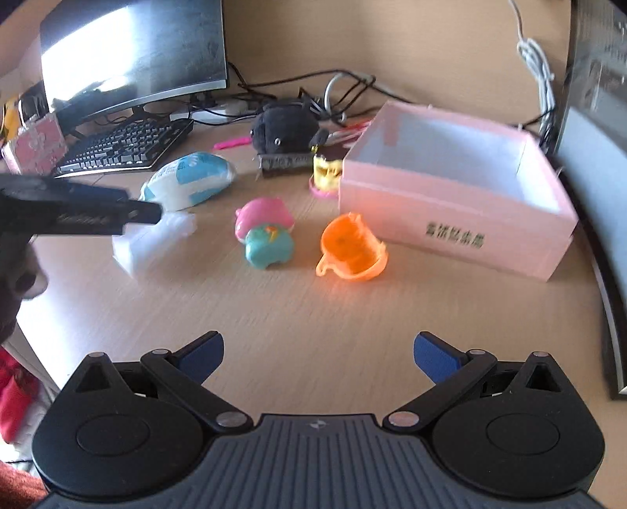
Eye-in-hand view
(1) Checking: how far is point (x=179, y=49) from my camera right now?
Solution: around 14.0 in
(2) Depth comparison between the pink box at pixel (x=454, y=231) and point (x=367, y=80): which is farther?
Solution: point (x=367, y=80)
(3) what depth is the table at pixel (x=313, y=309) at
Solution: around 8.2 in
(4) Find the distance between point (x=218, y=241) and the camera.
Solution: around 10.5 in
